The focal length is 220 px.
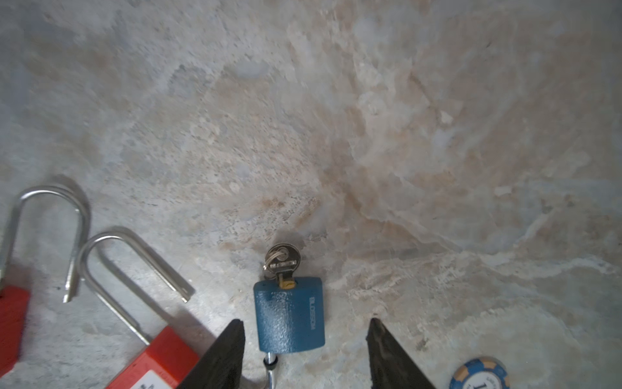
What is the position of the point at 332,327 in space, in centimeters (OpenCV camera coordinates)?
(2.0, 6.8, 13.5)

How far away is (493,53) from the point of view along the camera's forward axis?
0.119 meters

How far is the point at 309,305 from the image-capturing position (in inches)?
4.56

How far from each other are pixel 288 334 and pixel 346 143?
101mm

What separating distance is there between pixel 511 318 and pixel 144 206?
0.761 feet

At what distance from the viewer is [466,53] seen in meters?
0.118

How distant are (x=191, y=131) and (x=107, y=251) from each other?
77 millimetres

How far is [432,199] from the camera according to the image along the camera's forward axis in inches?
5.02

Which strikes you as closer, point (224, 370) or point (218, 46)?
point (224, 370)

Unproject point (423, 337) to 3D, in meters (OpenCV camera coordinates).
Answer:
(0.079, 0.076, 0.139)

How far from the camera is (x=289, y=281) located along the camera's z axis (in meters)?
0.118

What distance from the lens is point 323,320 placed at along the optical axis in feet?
0.395

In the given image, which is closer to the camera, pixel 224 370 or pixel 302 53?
pixel 224 370

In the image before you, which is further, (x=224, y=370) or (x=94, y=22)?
(x=94, y=22)

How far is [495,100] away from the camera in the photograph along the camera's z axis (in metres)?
0.122

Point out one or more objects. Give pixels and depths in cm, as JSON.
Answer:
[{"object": "blue padlock", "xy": [289, 316], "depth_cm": 11.6}, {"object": "counter", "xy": [403, 135], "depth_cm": 12.2}]

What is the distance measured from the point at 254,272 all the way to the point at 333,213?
0.055 m

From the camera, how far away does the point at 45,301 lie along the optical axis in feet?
0.398
